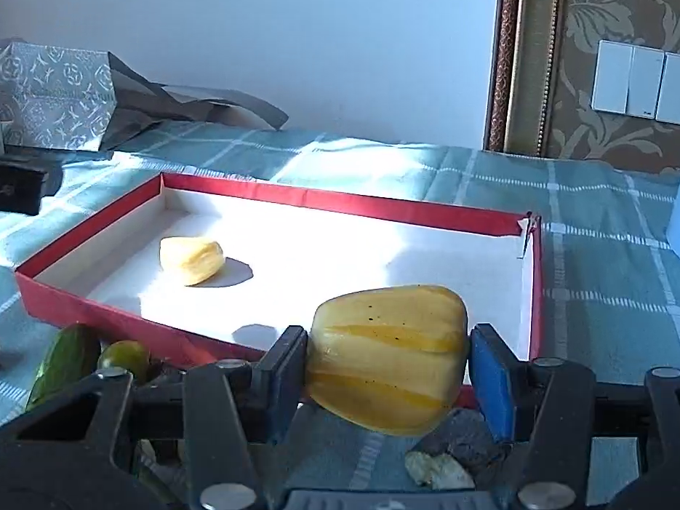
From the middle of the image, which direction, left or right, should a sideways sweep go so that it meets the smaller pale yellow fruit @ x=189, y=260 on its way to the border?
=> left
If this image were projected onto a see-through screen, is the smaller pale yellow fruit @ x=189, y=260 on the right or left for viewers on the projector's side?
=> left
